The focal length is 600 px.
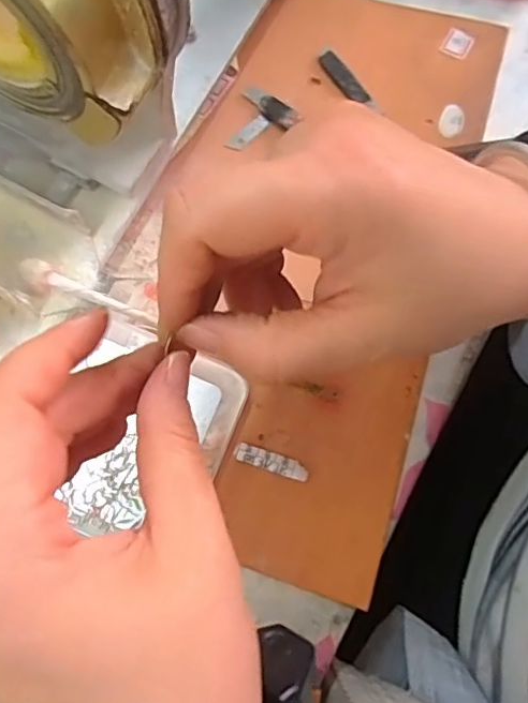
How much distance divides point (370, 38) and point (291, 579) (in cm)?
29.7

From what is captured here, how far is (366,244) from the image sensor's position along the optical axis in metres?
0.158

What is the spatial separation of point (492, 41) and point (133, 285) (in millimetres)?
244

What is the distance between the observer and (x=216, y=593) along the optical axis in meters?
0.150

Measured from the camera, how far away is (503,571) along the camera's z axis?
34.6cm

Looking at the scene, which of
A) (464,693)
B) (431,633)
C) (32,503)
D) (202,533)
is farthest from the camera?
(431,633)

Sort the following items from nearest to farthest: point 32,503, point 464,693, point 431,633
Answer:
1. point 32,503
2. point 464,693
3. point 431,633

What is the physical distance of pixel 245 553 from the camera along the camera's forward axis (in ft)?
0.960

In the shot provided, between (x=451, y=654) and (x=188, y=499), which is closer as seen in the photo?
(x=188, y=499)

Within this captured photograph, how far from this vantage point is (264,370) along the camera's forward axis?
0.564 feet

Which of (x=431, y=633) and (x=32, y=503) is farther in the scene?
(x=431, y=633)

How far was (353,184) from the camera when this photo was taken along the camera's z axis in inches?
5.93

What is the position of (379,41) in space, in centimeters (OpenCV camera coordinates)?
(6.2, -17.8, 35.2)

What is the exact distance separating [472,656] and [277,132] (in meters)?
0.302

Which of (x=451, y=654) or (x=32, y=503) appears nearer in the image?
(x=32, y=503)

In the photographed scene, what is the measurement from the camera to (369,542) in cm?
29.9

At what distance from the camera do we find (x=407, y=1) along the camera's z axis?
0.361 m

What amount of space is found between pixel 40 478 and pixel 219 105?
0.882ft

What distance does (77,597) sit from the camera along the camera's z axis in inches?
4.95

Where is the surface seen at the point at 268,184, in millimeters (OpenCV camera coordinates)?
(0, -41, 148)

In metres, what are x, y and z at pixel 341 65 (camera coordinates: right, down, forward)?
(0.040, -0.162, 0.346)

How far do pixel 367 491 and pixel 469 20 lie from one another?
10.61 inches
